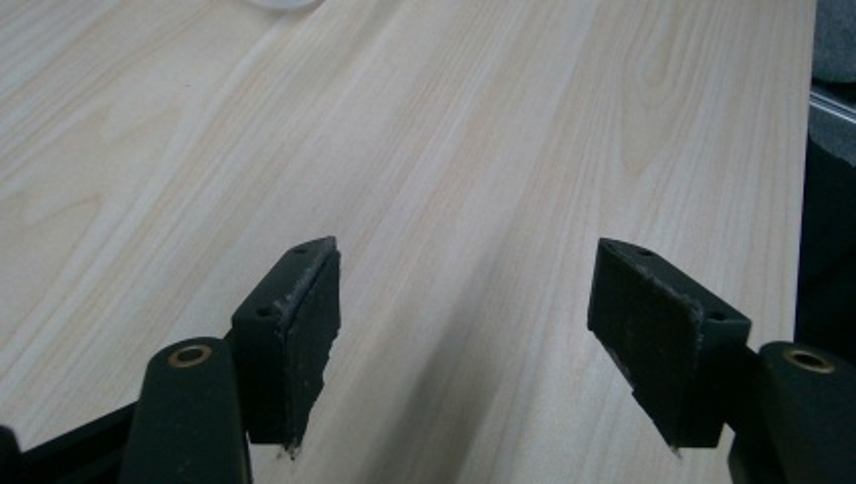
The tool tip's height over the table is 34 mm.
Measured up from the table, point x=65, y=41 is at 0 mm.
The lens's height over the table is 140 mm.
